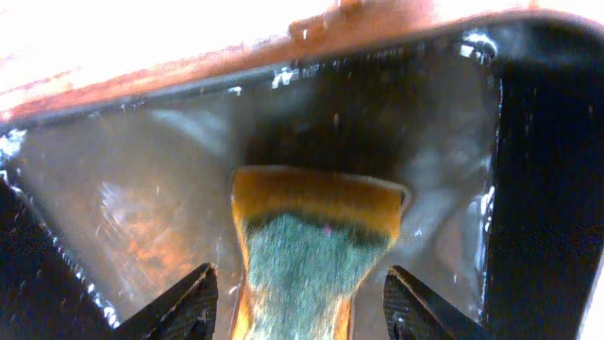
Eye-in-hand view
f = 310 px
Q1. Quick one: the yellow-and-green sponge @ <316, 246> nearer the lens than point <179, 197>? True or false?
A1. True

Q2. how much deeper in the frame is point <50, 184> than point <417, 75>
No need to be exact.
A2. About 26 mm

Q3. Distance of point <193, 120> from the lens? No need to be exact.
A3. About 102 mm

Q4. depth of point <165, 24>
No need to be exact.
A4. About 93 mm

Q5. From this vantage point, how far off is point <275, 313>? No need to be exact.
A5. About 100 mm

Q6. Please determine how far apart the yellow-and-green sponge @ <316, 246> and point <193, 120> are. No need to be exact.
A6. About 57 mm

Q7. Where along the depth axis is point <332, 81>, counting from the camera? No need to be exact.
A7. About 94 mm

